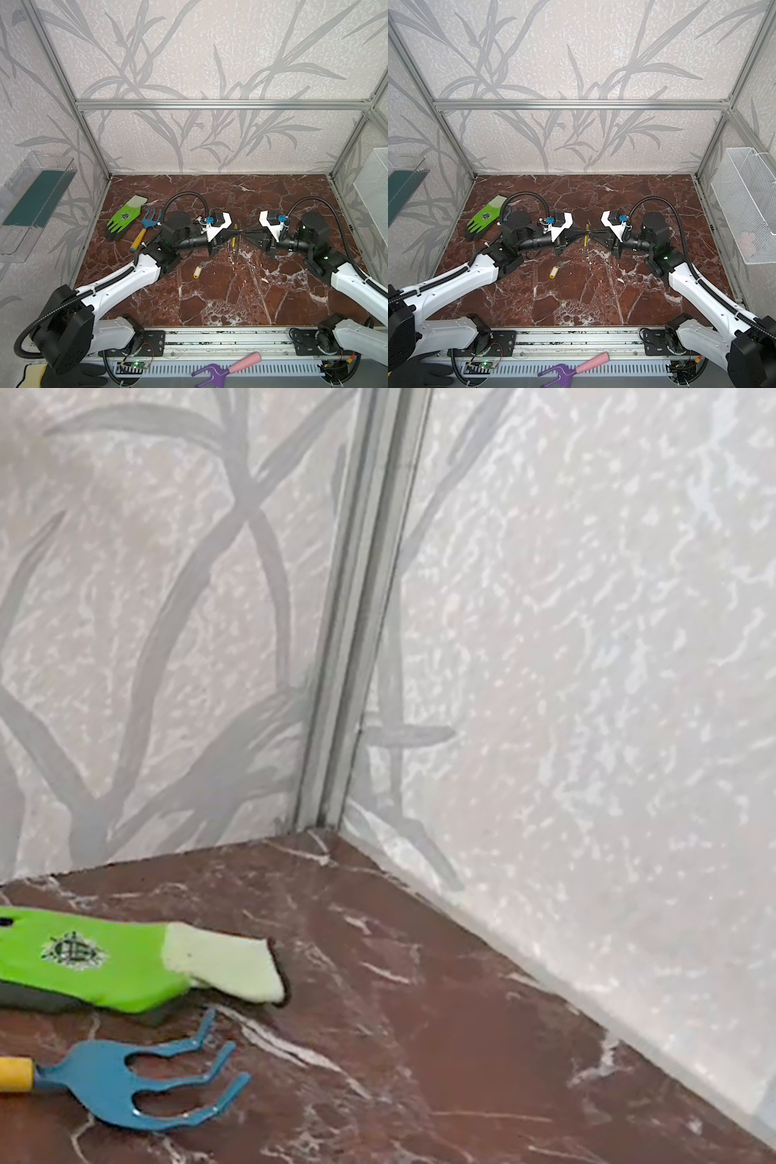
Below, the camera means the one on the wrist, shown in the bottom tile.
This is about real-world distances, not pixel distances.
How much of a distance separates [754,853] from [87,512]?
43.8 cm

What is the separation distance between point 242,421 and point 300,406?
0.140 feet

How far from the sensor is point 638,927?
2.455 ft

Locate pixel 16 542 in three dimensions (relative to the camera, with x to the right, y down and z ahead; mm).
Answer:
(-241, -155, 730)

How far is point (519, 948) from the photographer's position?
2.588ft

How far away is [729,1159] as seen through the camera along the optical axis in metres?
0.623

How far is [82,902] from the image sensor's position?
727mm

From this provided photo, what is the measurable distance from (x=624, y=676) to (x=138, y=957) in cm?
31.5

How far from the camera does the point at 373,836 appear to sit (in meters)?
0.910

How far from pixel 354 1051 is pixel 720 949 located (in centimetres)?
20.3

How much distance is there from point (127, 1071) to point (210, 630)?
0.376m

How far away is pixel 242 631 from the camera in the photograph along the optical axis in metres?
0.864

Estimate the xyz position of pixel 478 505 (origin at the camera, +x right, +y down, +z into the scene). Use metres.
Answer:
(0.044, -0.159, 0.825)

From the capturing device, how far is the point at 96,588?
778mm

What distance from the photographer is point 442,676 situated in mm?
858

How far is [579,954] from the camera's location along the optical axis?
2.541ft

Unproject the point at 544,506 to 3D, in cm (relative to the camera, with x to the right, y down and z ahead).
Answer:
(7.8, -14.6, 78.6)
